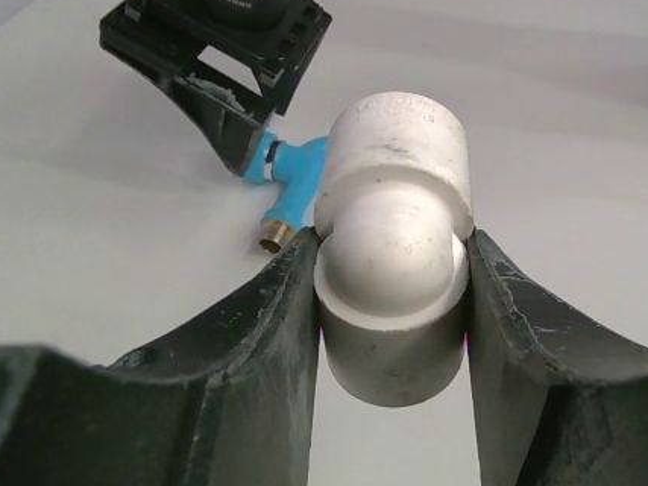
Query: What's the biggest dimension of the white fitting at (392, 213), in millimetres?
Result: 70 millimetres
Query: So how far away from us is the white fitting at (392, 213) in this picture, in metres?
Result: 0.118 metres
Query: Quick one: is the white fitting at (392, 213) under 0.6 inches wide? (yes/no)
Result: no
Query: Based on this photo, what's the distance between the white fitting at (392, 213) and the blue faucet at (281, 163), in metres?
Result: 0.307 metres
